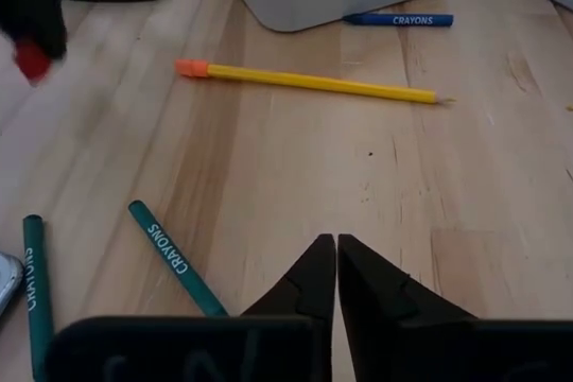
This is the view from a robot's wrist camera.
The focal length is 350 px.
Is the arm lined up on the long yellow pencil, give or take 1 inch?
No
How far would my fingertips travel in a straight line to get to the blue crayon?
9.3 inches
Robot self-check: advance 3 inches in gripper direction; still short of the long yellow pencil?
Yes
